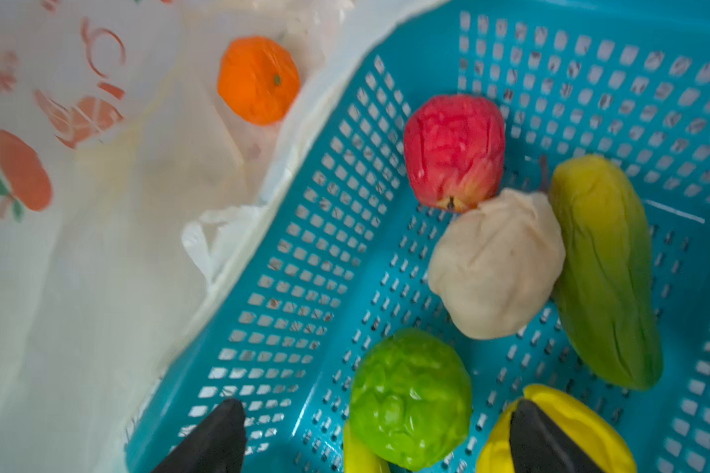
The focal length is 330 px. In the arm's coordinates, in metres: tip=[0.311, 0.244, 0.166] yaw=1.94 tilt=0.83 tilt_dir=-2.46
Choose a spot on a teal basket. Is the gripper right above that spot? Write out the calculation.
Teal basket: at (679, 41)
Spot straight below the gripper: (430, 384)
Error right in the picture ≈ 0.124 m
Error up in the picture ≈ 0.137 m
Picture right, in the arm's axes = (cos(yaw), sin(yaw)) = (cos(1.94), sin(1.94)) = (-0.361, 0.933)
Picture up, in the arm's axes = (-sin(yaw), cos(yaw)) = (-0.933, -0.361)
Move = error right × picture right + error up × picture up = 0.124 × (-0.361, 0.933) + 0.137 × (-0.933, -0.361) = (-0.173, 0.066) m
Target = tip + move = (0.311, 0.244) + (-0.173, 0.066) = (0.138, 0.310) m
Distance to move = √((-0.173)² + 0.066²) = 0.185 m
Lined up (within 0.02 m)? 0.185 ≥ 0.02, so no
